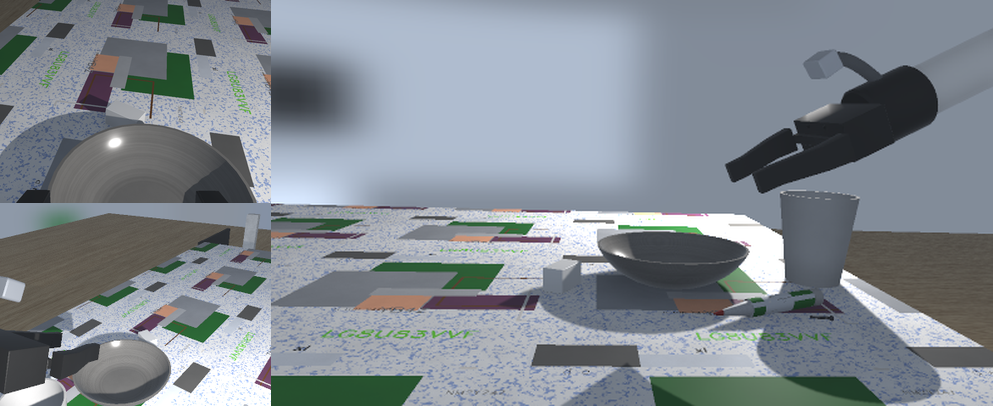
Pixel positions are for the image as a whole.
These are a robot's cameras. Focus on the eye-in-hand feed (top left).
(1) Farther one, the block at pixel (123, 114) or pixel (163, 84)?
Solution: Pixel (163, 84)
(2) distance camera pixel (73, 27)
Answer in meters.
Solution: 0.586 m
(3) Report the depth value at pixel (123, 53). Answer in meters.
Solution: 0.512 m
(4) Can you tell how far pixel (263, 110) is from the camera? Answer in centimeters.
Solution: 40.5 cm
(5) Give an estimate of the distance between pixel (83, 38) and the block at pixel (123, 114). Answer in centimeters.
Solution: 27.3 cm
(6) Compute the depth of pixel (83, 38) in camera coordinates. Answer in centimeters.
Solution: 54.7 cm
